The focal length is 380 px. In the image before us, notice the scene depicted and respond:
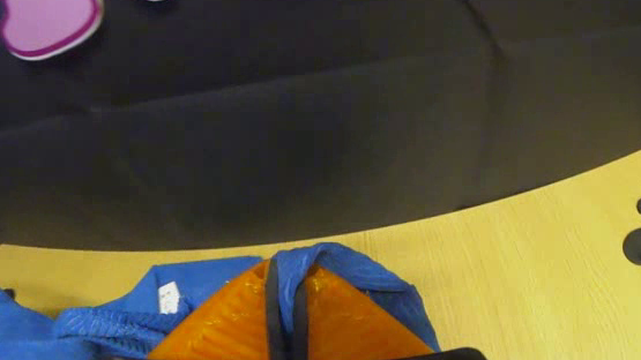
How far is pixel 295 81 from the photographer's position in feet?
0.863

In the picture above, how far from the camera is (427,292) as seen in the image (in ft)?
1.109

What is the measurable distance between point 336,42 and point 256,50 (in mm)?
57

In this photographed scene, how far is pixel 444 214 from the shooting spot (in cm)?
40.7

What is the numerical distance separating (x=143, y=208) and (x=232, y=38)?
0.802 feet

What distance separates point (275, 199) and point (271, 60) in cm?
16.6

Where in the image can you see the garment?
(46, 357)

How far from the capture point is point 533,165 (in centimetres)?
36.1

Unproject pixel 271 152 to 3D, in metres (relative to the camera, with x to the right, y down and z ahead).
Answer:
(-0.042, -0.026, 0.316)

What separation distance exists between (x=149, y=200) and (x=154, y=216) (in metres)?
0.031

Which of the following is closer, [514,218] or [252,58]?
[252,58]

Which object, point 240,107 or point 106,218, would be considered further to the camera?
point 106,218

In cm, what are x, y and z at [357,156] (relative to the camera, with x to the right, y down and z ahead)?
(3.3, -2.3, 32.6)

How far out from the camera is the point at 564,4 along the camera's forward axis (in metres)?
0.222

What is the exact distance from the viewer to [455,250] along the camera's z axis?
0.367 m

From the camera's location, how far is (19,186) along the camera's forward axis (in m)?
0.345

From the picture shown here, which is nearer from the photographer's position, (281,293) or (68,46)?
(281,293)

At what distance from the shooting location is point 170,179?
33.8cm
